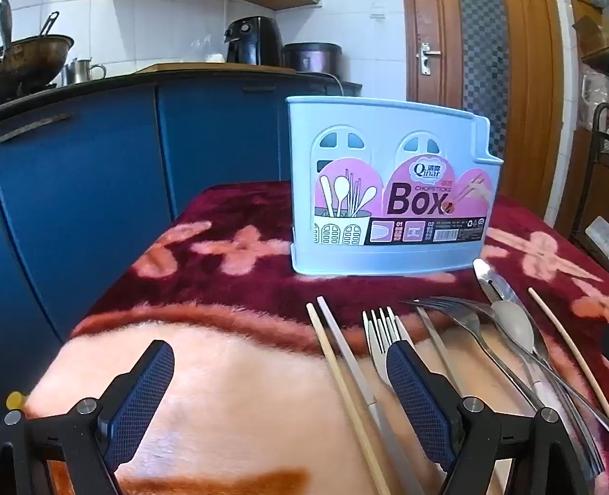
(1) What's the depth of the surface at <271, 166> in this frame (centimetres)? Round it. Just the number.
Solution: 99
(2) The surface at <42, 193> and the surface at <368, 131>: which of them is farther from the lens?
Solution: surface at <42, 193>
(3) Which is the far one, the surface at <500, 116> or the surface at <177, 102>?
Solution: surface at <500, 116>
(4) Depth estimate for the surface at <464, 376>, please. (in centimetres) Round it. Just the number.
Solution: 14
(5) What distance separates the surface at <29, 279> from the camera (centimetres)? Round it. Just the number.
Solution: 37
